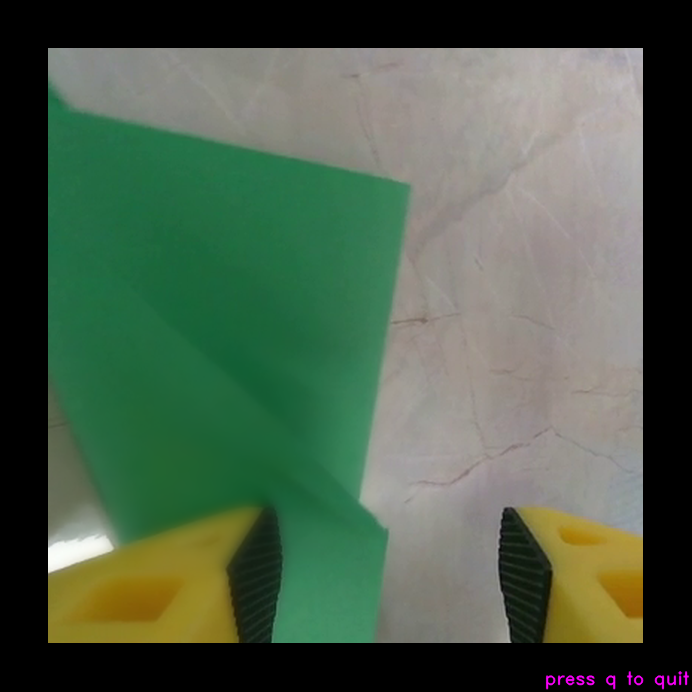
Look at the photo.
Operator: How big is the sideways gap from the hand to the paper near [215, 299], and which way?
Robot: 3.0 centimetres to the left to line up with the paper near [215, 299].
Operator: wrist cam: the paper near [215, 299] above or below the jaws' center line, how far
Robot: Roughly 3.0 centimetres up.
